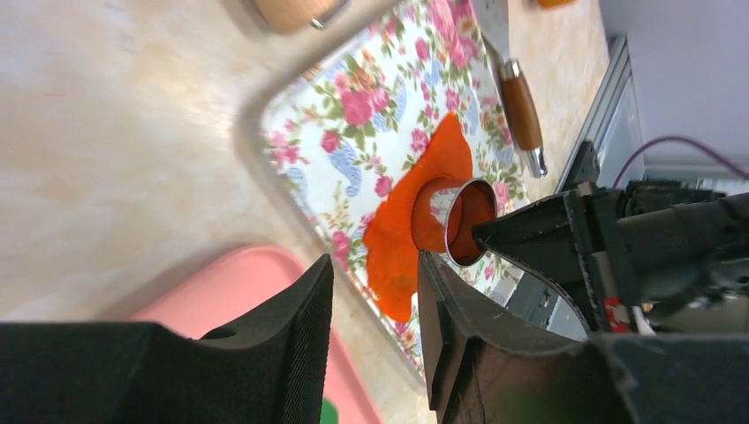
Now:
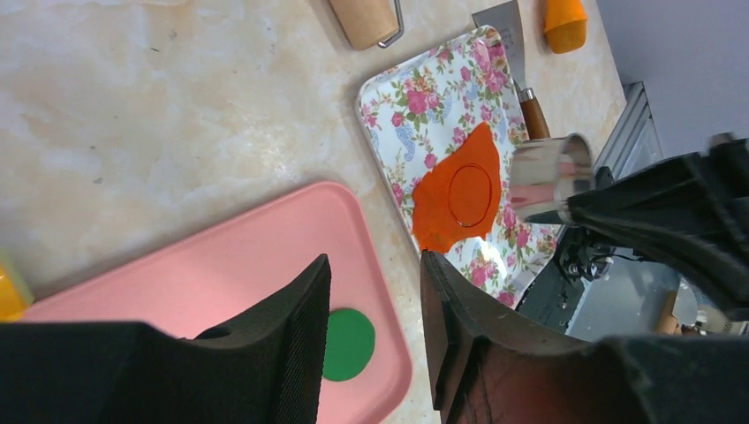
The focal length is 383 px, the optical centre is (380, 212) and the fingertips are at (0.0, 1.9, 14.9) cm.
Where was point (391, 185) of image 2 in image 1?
[331, 238]
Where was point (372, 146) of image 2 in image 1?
[295, 199]
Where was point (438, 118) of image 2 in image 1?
[389, 124]
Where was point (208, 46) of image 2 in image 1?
out of view
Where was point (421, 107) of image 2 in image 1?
[364, 113]
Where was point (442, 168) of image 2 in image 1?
[400, 191]
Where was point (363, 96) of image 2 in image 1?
[270, 126]
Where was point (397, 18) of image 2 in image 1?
out of view
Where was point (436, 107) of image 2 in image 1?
[386, 108]
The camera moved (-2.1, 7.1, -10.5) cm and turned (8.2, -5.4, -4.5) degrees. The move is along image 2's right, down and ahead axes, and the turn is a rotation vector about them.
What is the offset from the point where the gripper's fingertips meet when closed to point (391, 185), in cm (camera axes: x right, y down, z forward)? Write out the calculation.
In image 1: (331, 238)
Lens distortion: small
With the camera's turn undone = (331, 238) rotated by (-8.2, 5.4, 4.5) degrees = (363, 291)
Parallax in y = 291 − 185 = 106 px
Pixels from centre = 291 − 212 = 79 px
Depth = (focal length × move down − pixels from centre × move ahead) / parallax = (383 × 7.1 − 79 × (-10.5)) / 106 = (2719.3 − (-829.5)) / 106 = 3548.8 / 106 = 33.5 cm
Right of the camera = (x − centre x) × depth / focal length = (391 − 380) × 33.5 / 383 = 1.0 cm
Down from the camera = (y − centre y) × depth / focal length = (185 − 212) × 33.5 / 383 = -2.4 cm
Offset = (right, down, depth) − fingertips = (1.0, -2.4, 33.5) − (0.0, 1.9, 14.9) = (1.0, -4.3, 18.6) cm
Is that point where the fingertips would close? no
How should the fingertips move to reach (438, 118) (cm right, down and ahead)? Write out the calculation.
In image 1: (389, 124)
Lens distortion: small
With the camera's turn undone = (389, 124) rotated by (-8.2, 5.4, 4.5) degrees = (429, 182)
Parallax in y = 182 − 118 = 64 px
Pixels from centre = 182 − 212 = -30 px
Depth = (focal length × move down − pixels from centre × move ahead) / parallax = (383 × 7.1 − (-30) × (-10.5)) / 64 = (2719.3 − 315) / 64 = 2404.3 / 64 = 37.6 cm
Right of the camera = (x − centre x) × depth / focal length = (438 − 380) × 37.6 / 383 = 5.7 cm
Down from the camera = (y − centre y) × depth / focal length = (118 − 212) × 37.6 / 383 = -9.2 cm
Offset = (right, down, depth) − fingertips = (5.7, -9.2, 37.6) − (0.0, 1.9, 14.9) = (5.7, -11.1, 22.7) cm
Is that point where the fingertips would close? no
